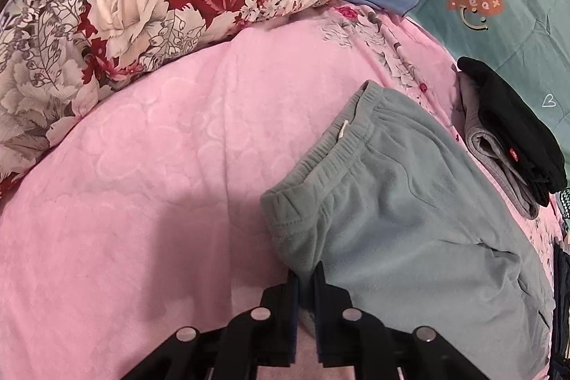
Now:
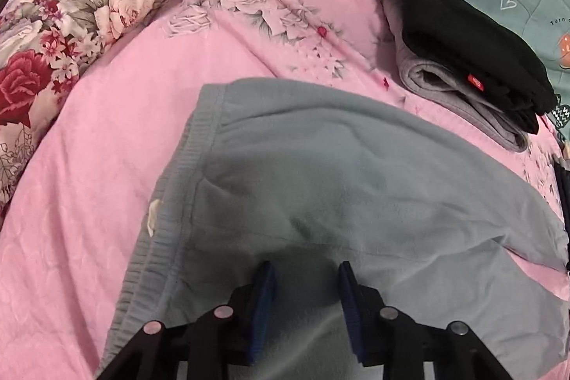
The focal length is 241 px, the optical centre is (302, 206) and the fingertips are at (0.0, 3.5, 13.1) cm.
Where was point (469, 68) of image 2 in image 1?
[512, 143]
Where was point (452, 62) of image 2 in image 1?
[502, 137]
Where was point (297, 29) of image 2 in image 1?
[407, 79]
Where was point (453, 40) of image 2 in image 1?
[507, 123]
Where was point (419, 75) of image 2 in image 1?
[477, 140]
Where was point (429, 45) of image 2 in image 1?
[492, 122]
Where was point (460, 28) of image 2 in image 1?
[512, 115]
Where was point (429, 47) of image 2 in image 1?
[492, 123]
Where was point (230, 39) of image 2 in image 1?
[367, 65]
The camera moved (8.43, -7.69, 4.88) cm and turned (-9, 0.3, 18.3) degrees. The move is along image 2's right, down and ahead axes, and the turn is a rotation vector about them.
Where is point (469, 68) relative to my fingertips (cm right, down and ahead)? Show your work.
In image 1: (512, 143)
Lens distortion: too large to triangulate
Estimated depth ≈ 15.8 cm
Right of the camera ≈ 15.8 cm
Down from the camera ≈ -13.1 cm
Offset = (right, down, depth) - fingertips = (15.8, -13.1, 15.8) - (0.0, 3.5, 13.1) = (15.8, -16.6, 2.7) cm
Is that point where the fingertips would close? no
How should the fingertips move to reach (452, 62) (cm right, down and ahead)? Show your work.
In image 1: (502, 137)
Lens distortion: too large to triangulate
Estimated depth ≈ 16.0 cm
Right of the camera ≈ 13.8 cm
Down from the camera ≈ -13.3 cm
Offset = (right, down, depth) - fingertips = (13.8, -13.3, 16.0) - (0.0, 3.5, 13.1) = (13.8, -16.8, 2.9) cm
Is that point where the fingertips would close? no
